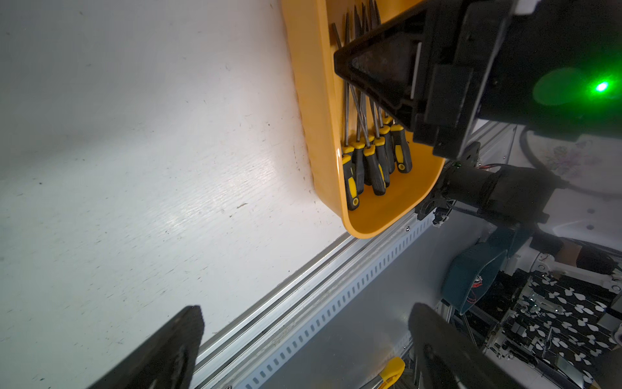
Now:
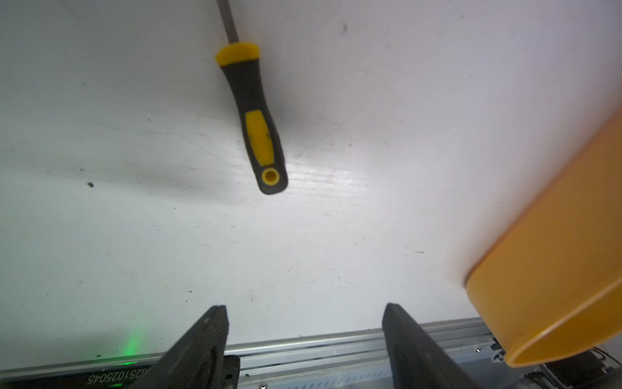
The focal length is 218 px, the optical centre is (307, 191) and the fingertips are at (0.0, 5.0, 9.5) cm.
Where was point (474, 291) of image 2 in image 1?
[320, 191]
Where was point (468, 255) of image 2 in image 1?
[293, 164]
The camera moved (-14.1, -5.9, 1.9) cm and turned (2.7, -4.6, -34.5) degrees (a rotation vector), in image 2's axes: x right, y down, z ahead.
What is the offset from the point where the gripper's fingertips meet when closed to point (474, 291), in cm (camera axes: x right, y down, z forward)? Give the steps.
In image 1: (320, 191)
Lens distortion: small
Without the rotation = (320, 191) rotated by (-2.7, 4.6, 34.5) degrees = (331, 213)
Disparity in x = 331 − 474 = -143 px
Pixels from centre = 331 − 307 = 24 px
Depth = (focal length × move right − pixels from centre × move ahead) / disparity = (218 × (-14.1) − 24 × 1.9) / (-143) = (-3073.8 − 45.6) / (-143) = -3119.4 / (-143) = 21.8 cm
Right of the camera ≈ 16.8 cm
Down from the camera ≈ 9.4 cm
Offset = (right, down, depth) − fingertips = (16.8, 9.4, 21.8) − (0.0, 5.0, 9.5) = (16.8, 4.4, 12.3) cm
If I closed now, would that point be between the fingertips? no
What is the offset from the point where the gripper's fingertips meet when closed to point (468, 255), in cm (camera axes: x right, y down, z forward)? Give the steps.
In image 1: (293, 164)
Lens distortion: small
Without the rotation = (293, 164) rotated by (-2.7, 4.6, 34.5) degrees = (324, 176)
Disparity in x = 324 − 468 = -144 px
Pixels from centre = 324 − 307 = 17 px
Depth = (focal length × move right − pixels from centre × move ahead) / disparity = (218 × (-14.1) − 17 × 1.9) / (-144) = (-3073.8 − 32.3) / (-144) = -3106.1 / (-144) = 21.6 cm
Right of the camera ≈ 16.0 cm
Down from the camera ≈ 5.9 cm
Offset = (right, down, depth) − fingertips = (16.0, 5.9, 21.6) − (0.0, 5.0, 9.5) = (16.0, 0.9, 12.1) cm
If I closed now, would that point be between the fingertips? no
